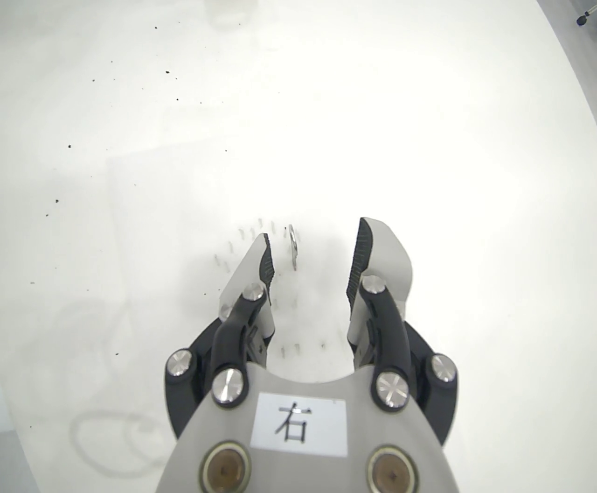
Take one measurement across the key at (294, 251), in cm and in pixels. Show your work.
Physical size: about 3.0 cm
Opposite edges: (291, 224), (296, 269)
Size in the image = sqrt((296 - 291)^2 + (269 - 224)^2) = 45 px
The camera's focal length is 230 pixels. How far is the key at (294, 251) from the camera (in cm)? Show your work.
Depth = focal length * physical size / size in the image = 230 * 3.0 / 45 = 15.3 cm
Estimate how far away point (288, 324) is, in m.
0.145
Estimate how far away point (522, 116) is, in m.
0.185
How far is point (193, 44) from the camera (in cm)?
16.3
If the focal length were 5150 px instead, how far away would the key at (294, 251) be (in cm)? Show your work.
Depth = focal length * physical size / size in the image = 5150 * 3.0 / 45 = 343.3 cm
